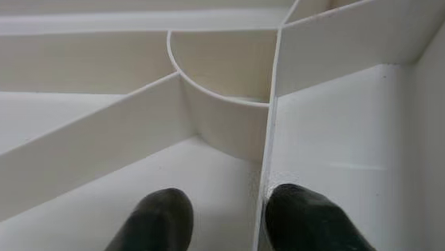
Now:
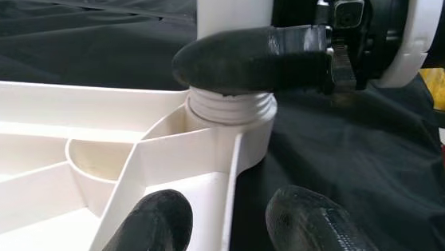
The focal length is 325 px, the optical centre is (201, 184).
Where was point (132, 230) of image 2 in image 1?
on the gripper
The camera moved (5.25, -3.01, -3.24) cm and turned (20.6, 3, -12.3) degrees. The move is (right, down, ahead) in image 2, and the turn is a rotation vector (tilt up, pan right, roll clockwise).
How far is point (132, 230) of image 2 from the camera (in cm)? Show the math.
In image 1: it moves with the camera, so can't triangulate
Estimated depth ≈ 6.9 cm
